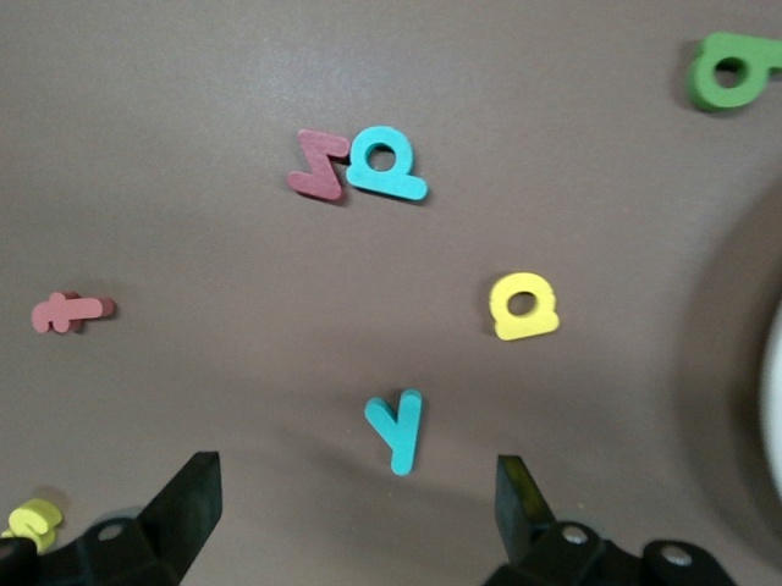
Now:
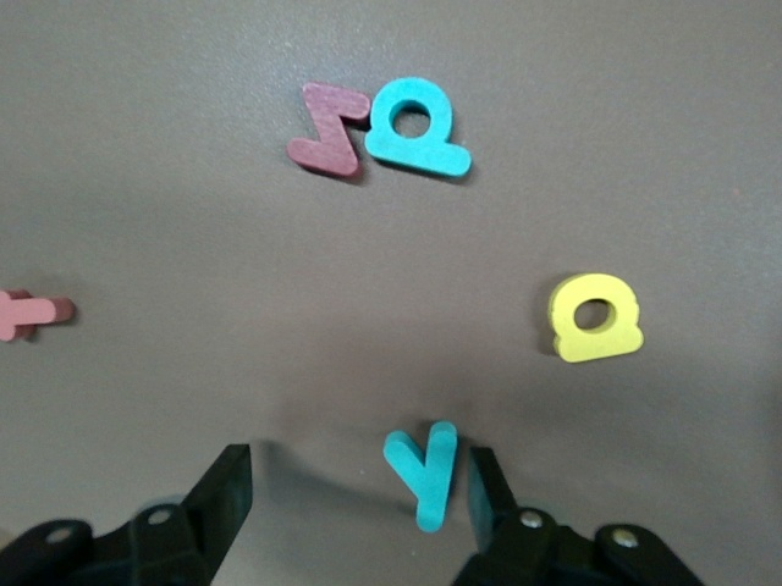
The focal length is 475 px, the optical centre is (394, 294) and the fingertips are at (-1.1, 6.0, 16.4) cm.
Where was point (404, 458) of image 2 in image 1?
[381, 418]
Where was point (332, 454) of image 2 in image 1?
[325, 418]
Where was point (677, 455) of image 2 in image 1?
[589, 411]
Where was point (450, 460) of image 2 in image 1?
[416, 418]
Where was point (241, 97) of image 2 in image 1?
[249, 138]
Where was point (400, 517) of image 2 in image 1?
[379, 465]
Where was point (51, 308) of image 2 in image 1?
[99, 305]
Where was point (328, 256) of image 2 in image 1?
[319, 262]
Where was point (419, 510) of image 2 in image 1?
[393, 458]
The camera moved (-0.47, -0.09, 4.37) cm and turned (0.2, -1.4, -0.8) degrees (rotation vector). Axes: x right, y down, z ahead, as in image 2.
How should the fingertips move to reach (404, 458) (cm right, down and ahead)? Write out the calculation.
Same point in image 1: (381, 418)
Lens distortion: small
Without the rotation = (381, 418) rotated by (-0.2, 1.4, 0.8) degrees = (391, 420)
Shift in y = 420 - 458 = -38 px
Pixels from centre = 420 - 294 = 126 px
Depth = (focal length * move down - pixels from centre * move ahead) / shift = (475 * (-0.09) - 126 * 4.37) / (-38) = (-42.75 - 550.62) / (-38) = -593.37 / (-38) = 15.6 cm
Right of the camera = (x - centre x) * depth / focal length = (404 - 394) * 15.6 / 475 = 0.3 cm
Down from the camera = (y - centre y) * depth / focal length = (458 - 294) * 15.6 / 475 = 5.4 cm
Offset = (right, down, depth) - fingertips = (0.3, 5.4, 15.6) - (-1.1, 6.0, 16.4) = (1.4, -0.6, -0.8) cm
If I closed now, would that point be between the fingertips? yes
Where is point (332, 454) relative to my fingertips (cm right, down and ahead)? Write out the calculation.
Same point in image 1: (325, 418)
Lens distortion: small
Without the rotation = (325, 418) rotated by (-0.2, 1.4, 0.8) degrees = (335, 418)
Shift in y = 418 - 454 = -36 px
Pixels from centre = 418 - 294 = 124 px
Depth = (focal length * move down - pixels from centre * move ahead) / shift = (475 * (-0.09) - 124 * 4.37) / (-36) = (-42.75 - 541.88) / (-36) = -584.63 / (-36) = 16.2 cm
Right of the camera = (x - centre x) * depth / focal length = (332 - 394) * 16.2 / 475 = -2.1 cm
Down from the camera = (y - centre y) * depth / focal length = (454 - 294) * 16.2 / 475 = 5.5 cm
Offset = (right, down, depth) - fingertips = (-2.1, 5.5, 16.2) - (-1.1, 6.0, 16.4) = (-1.0, -0.5, -0.2) cm
If I closed now, would that point be between the fingertips? yes
